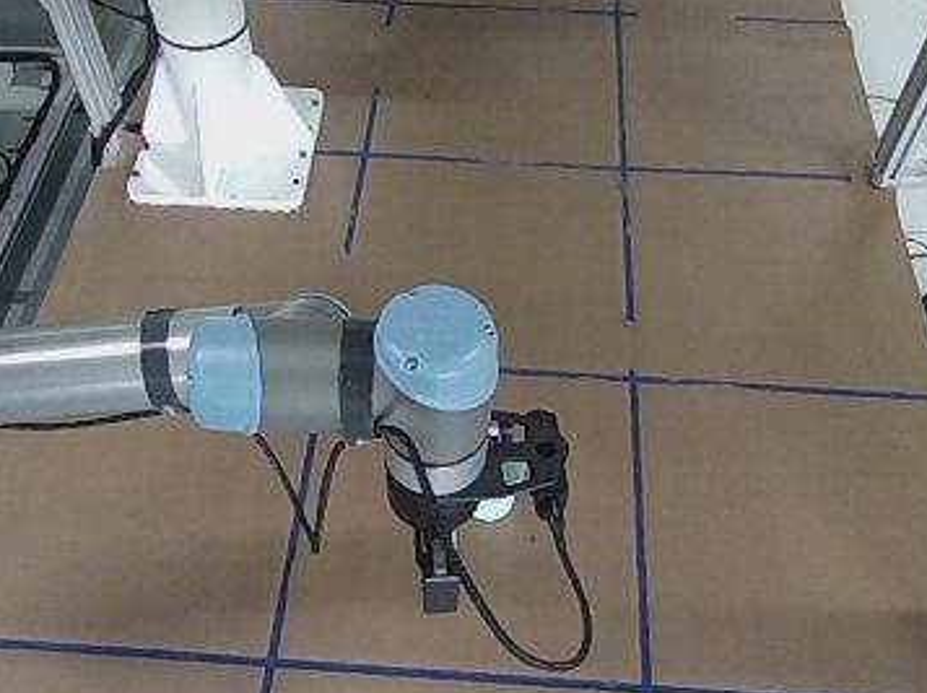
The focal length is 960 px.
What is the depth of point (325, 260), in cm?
135.4
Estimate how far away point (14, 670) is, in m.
1.017
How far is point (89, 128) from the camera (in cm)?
147.6
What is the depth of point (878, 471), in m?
1.158
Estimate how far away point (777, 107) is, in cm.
155.5
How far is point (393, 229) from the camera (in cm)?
139.5
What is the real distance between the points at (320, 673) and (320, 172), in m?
0.772
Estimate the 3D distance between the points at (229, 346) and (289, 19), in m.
1.274
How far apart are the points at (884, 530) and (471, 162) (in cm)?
78.5
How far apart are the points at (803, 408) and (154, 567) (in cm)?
81.3
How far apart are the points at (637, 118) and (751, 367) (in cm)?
50.5
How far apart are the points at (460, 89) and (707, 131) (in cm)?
40.3
